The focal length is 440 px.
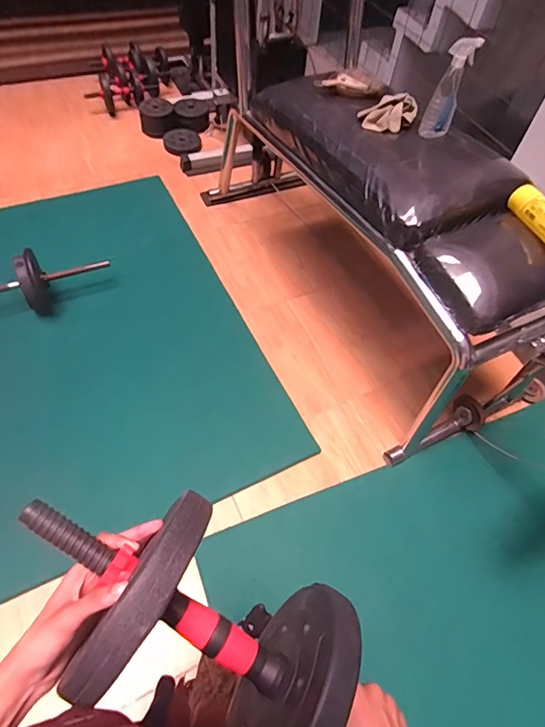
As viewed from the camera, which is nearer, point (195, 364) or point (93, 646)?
point (93, 646)

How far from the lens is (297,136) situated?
1.33 meters

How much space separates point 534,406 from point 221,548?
43.90 inches

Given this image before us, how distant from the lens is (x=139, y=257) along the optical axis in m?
1.73

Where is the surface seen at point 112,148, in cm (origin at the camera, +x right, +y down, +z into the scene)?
(-80.4, -108.4, 220.9)

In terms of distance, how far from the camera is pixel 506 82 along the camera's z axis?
7.039 feet

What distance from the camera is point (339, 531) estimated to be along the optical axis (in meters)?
1.28

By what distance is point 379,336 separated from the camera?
5.501ft

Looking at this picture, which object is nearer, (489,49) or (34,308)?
(34,308)

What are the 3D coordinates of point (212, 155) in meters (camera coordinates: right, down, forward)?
(-0.293, -1.010, 2.129)

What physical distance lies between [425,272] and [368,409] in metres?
0.59

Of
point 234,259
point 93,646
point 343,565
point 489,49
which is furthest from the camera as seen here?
point 489,49

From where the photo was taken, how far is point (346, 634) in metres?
0.36

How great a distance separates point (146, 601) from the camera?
303mm

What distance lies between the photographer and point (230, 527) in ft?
4.20

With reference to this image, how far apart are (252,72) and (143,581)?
177.7 cm

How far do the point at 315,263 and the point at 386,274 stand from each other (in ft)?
0.99

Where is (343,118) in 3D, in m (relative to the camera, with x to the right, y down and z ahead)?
(0.207, -0.717, 1.282)

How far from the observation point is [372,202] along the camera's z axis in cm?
111.9

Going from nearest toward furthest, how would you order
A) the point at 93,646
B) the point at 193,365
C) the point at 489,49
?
1. the point at 93,646
2. the point at 193,365
3. the point at 489,49

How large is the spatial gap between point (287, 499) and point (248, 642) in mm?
972

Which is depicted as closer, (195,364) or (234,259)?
(195,364)

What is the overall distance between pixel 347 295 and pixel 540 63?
1458 mm
